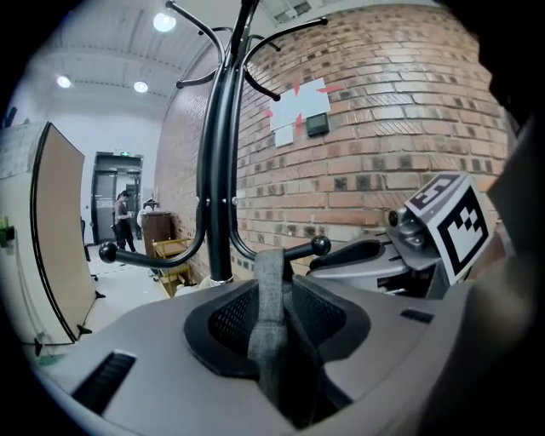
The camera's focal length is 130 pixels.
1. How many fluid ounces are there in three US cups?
There are 24 US fluid ounces in three US cups.
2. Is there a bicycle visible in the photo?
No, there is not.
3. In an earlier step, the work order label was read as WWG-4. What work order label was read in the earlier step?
WWG-4
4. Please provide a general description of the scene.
The photo shows an indoor space viewed through a wide-angle lens, with a black rack bearing curved, ball-tipped hooks near the centre. Grey equipment with a black-and-white patterned marker occupies the foreground. A person stands near a doorway in the background on the left.
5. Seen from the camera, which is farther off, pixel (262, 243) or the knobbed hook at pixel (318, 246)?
pixel (262, 243)
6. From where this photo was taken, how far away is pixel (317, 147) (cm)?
~43.6 cm
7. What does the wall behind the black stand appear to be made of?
The wall appears to be made of brick.
